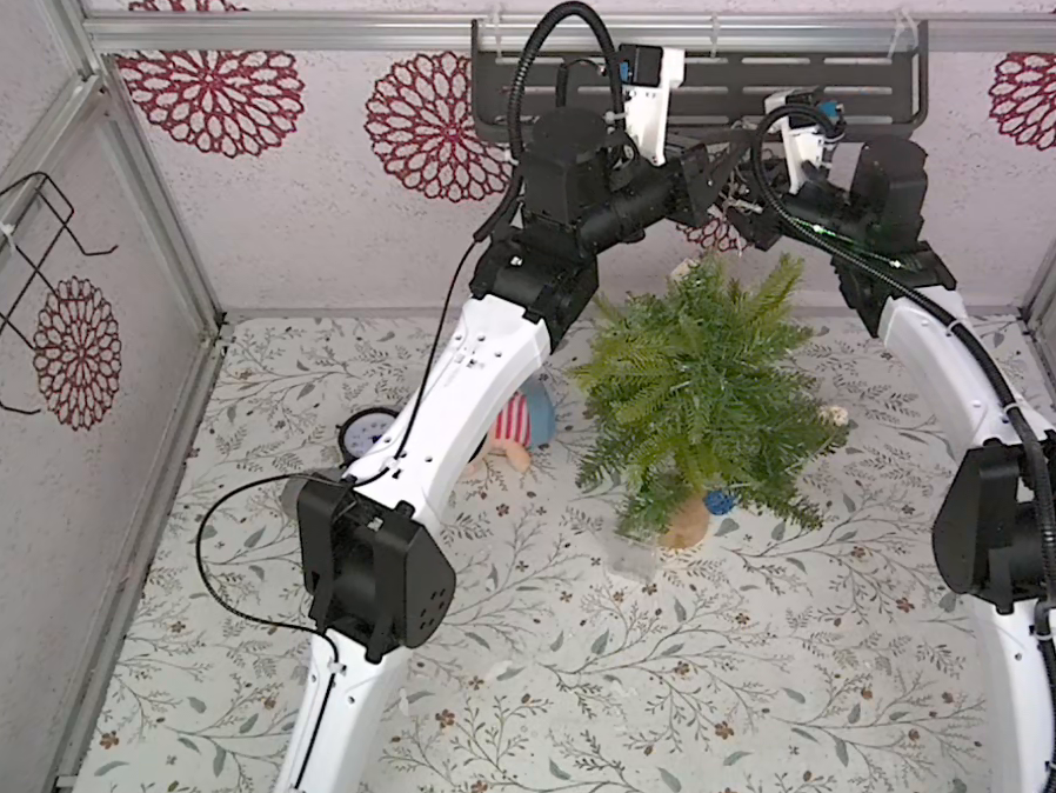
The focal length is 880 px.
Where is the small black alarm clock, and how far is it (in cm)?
(363, 427), 107.5 cm
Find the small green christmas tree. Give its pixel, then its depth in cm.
(699, 391), 76.4 cm
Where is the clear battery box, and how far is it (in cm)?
(620, 555), 96.2 cm
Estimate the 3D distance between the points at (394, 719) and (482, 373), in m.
0.442
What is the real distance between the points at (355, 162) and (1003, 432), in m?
0.810
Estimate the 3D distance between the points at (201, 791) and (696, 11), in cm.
93.5
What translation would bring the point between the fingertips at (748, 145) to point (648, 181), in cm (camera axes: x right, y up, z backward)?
-9.3, -4.7, 5.9
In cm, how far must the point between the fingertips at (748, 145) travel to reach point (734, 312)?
14.8
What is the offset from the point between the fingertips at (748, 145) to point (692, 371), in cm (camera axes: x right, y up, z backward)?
-5.1, -20.0, 0.6
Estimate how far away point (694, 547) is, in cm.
99.6
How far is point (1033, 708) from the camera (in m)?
0.656
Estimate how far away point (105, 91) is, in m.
0.971
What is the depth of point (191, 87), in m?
1.013
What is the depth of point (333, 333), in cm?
121.9
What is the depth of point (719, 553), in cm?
99.8
